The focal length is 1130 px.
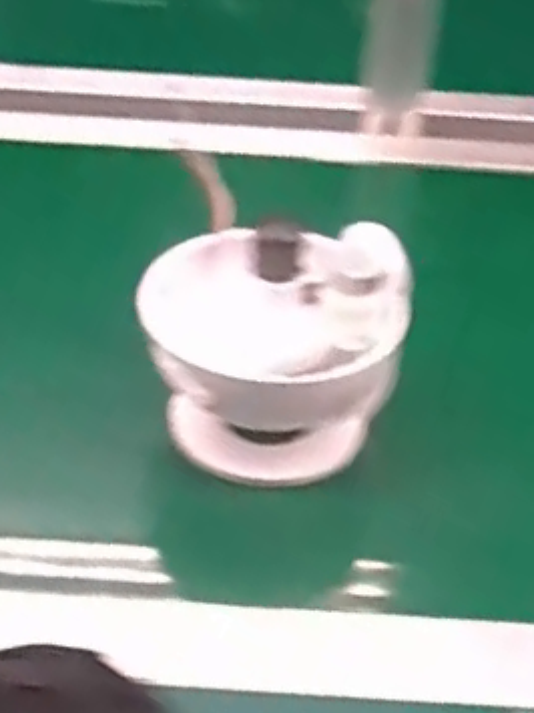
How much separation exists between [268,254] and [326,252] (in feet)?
0.09

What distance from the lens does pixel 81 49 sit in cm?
135.4

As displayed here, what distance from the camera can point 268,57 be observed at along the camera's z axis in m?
1.39

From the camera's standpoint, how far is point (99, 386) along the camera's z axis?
1303 mm

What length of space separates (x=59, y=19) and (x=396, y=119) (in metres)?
0.63

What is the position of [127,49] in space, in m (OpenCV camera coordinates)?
(-0.168, -0.370, 1.367)

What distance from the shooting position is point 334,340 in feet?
1.67

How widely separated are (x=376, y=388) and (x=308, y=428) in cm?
3.9

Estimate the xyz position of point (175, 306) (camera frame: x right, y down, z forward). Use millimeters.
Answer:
(-42, -23, 518)

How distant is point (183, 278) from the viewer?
0.54 m

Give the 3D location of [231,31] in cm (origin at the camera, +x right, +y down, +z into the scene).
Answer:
(-4.2, -39.3, 136.9)

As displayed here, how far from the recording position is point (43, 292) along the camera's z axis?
4.103 feet

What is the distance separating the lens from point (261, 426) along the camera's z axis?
21.05 inches

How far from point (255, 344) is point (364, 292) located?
5.5 cm

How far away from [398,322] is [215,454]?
108mm

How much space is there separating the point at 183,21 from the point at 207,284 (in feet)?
2.96

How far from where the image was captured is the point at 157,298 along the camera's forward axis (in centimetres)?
51.9

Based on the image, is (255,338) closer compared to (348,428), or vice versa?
(255,338)

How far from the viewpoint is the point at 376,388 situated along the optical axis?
549 millimetres
